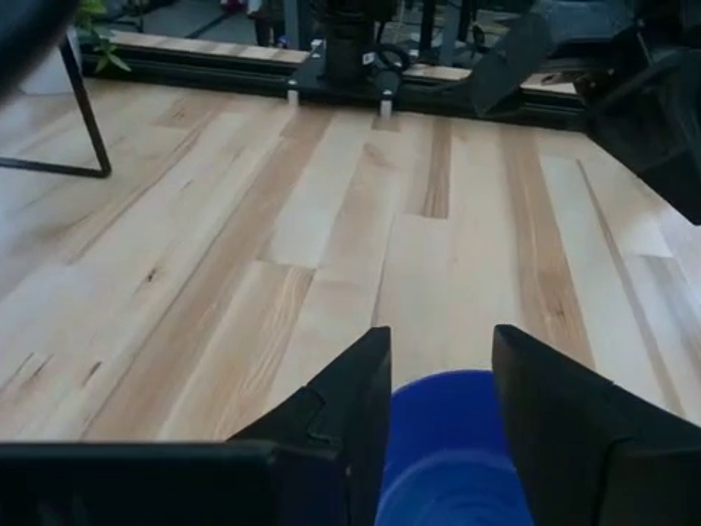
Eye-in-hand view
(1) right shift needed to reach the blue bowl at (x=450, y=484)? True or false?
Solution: True.
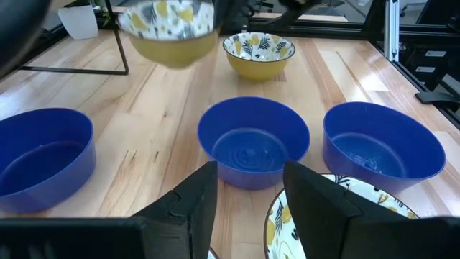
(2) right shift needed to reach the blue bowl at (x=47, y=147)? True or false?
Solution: False.
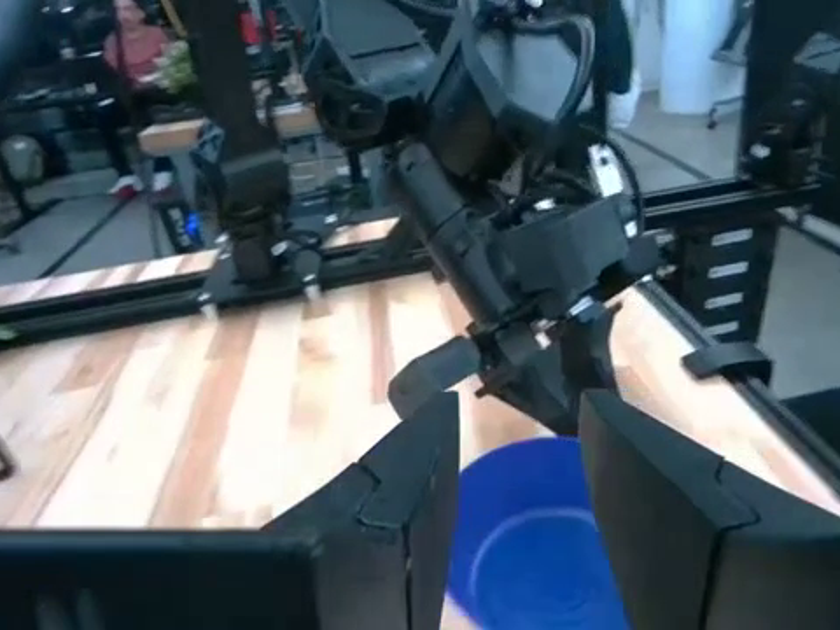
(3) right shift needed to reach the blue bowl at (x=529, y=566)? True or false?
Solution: True.
